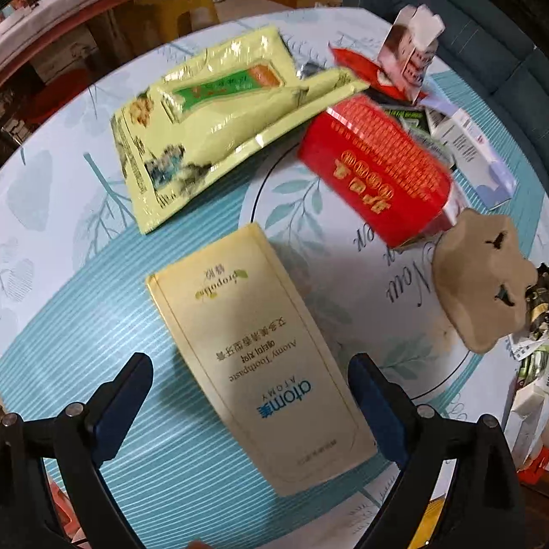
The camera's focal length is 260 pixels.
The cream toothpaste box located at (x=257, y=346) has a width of 4.9 cm.
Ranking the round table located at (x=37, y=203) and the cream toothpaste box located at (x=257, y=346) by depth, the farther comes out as the round table.
